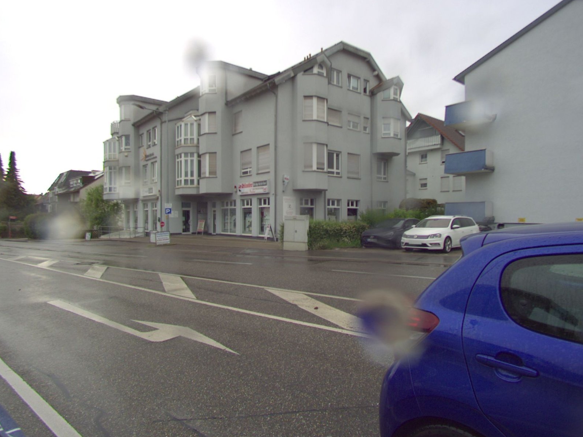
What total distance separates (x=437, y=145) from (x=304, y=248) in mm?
28086

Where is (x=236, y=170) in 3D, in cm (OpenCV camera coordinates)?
(-385, -333, 2550)

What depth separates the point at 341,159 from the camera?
25.7 meters

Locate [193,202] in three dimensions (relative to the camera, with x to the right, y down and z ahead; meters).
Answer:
(-8.04, -1.22, 29.51)

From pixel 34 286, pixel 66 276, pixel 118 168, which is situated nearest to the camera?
pixel 34 286

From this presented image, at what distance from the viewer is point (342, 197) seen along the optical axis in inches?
1011

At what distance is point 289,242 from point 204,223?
13.6 metres

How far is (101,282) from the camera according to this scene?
29.5 feet

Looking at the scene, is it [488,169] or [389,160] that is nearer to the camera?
[488,169]

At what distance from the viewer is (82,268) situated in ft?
38.6

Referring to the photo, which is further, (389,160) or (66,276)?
(389,160)

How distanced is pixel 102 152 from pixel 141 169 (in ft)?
19.0

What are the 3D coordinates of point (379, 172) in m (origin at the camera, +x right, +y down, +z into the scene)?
(7.74, -3.90, 32.51)

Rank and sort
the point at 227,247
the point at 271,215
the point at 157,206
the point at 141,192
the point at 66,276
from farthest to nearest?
the point at 141,192
the point at 157,206
the point at 271,215
the point at 227,247
the point at 66,276

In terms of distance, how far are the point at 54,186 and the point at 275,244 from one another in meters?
71.4

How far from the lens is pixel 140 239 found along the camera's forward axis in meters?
28.3

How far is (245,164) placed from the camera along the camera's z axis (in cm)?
2481

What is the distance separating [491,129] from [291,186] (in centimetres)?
1130

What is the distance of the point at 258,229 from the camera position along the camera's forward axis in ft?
77.9

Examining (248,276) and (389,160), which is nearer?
(248,276)

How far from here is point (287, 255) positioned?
16.7 meters

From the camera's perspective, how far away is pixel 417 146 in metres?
40.2

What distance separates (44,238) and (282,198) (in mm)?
30491
